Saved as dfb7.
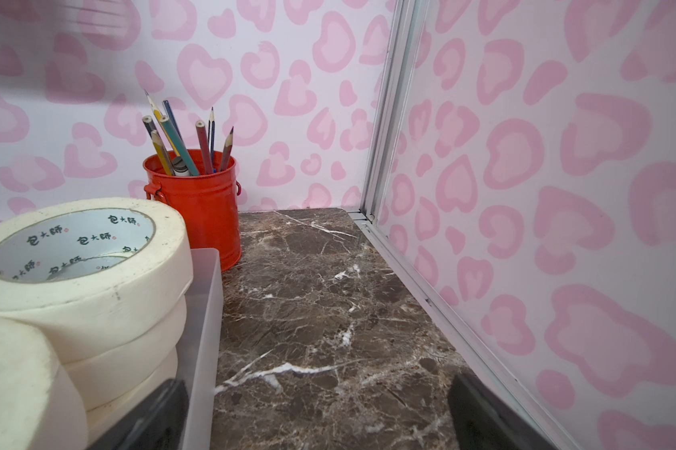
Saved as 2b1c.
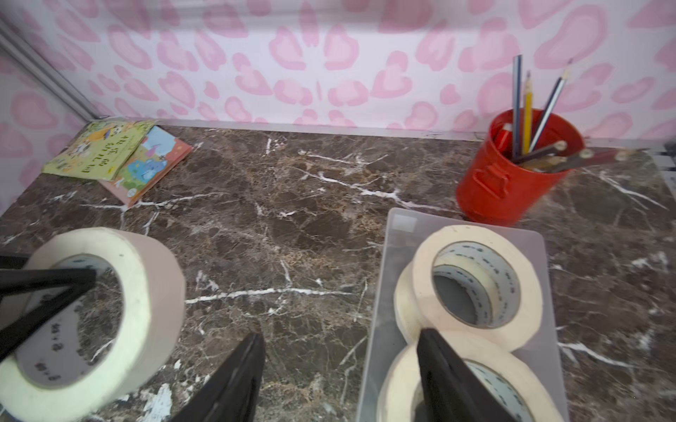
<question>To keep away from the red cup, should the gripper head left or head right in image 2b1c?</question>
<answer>left</answer>
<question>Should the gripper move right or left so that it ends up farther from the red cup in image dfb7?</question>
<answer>right</answer>
